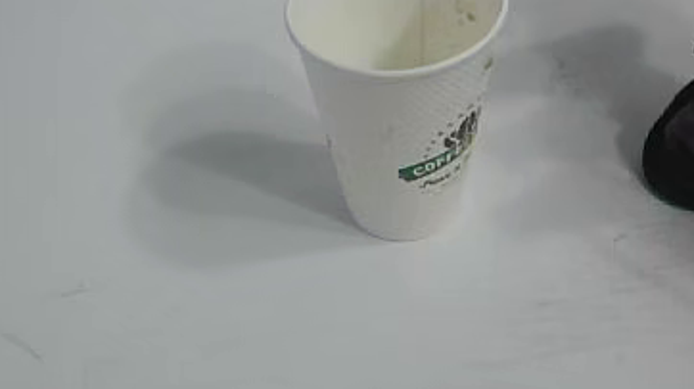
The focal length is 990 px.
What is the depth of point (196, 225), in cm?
49.8
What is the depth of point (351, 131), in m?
0.414
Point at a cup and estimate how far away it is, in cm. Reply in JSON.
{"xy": [395, 22], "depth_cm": 47.0}
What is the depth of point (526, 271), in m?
0.462
